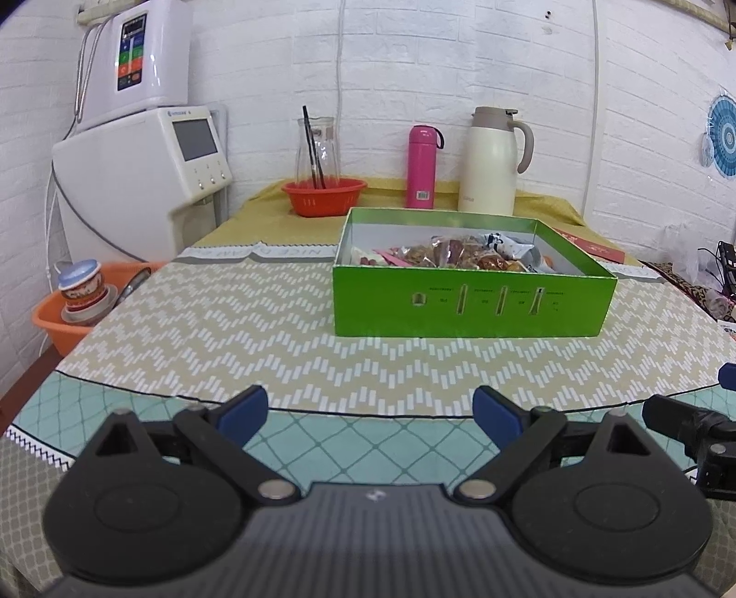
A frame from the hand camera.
Q1. How far does the camera sit from the cream jug at 495,162?
A1. approximately 65.0 centimetres

Q2. distance pixel 548,121 and the red basket at 324,197
A2. approximately 59.2 centimetres

Q3. Can you tell if the red basket at 324,197 is more than 200 centimetres away from the camera? Return a boolean.
A3. false

Q4. What's the z-distance of pixel 153,210 from the camera?
A4. approximately 58.5 centimetres

Q5. Quick check: how far is the green box at 474,304 from the counter at 229,331?
A5. approximately 22.8 centimetres

